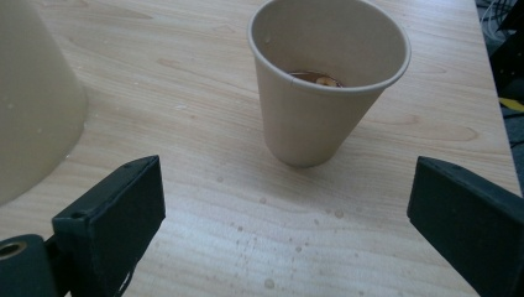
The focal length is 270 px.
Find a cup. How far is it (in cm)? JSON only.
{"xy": [335, 38], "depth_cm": 16.6}
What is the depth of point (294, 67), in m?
0.184
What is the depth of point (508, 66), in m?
1.035
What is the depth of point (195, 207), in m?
0.164
